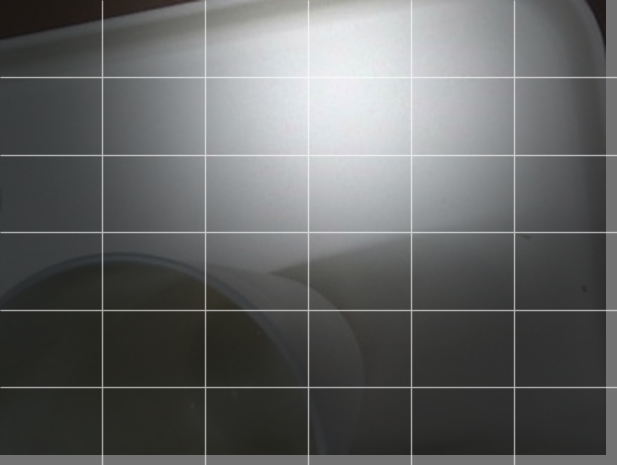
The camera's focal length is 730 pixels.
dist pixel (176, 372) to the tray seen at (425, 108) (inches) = 4.0
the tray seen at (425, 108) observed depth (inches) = 7.9
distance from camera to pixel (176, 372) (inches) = 8.3
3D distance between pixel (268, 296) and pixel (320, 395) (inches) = 1.1
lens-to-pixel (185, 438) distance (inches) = 8.2
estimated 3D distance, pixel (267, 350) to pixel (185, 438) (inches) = 1.3
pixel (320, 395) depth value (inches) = 5.9
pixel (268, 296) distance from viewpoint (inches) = 6.6
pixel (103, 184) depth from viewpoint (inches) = 9.1
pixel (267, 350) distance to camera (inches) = 8.4
